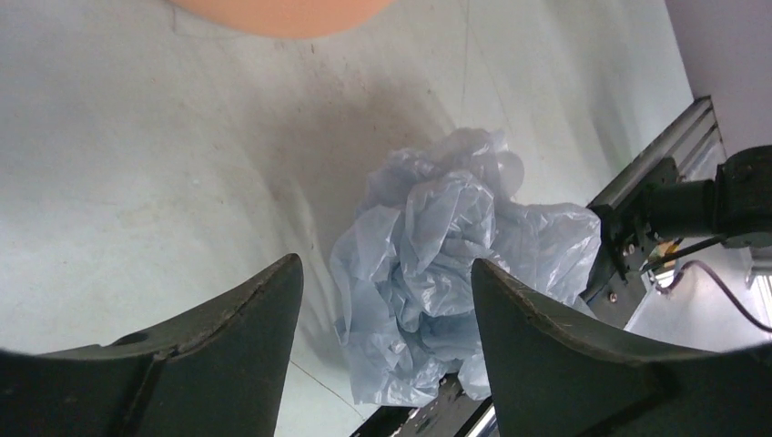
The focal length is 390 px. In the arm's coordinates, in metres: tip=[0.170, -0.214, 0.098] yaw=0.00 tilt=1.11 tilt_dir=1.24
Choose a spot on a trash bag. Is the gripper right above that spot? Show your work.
Trash bag: pixel (441, 218)
Where the gripper would land: (297, 268)
Error right in the image ≈ 0.038 m
Error up in the image ≈ 0.023 m
Image right, in the arm's axes = (cos(yaw), sin(yaw)) = (cos(0.00), sin(0.00)) = (1.000, 0.000)
Image up, in the arm's axes = (-sin(yaw), cos(yaw)) = (0.000, 1.000)
Move = error right * image right + error up * image up = 0.038 * (1.000, 0.000) + 0.023 * (0.000, 1.000) = (0.038, 0.023) m
Goal = tip + move = (0.170, -0.214) + (0.038, 0.023) = (0.208, -0.191) m
Length of the move = sqrt(0.038^2 + 0.023^2) = 0.044 m
Lined up (within 0.02 m)? 0.044 >= 0.02, so no
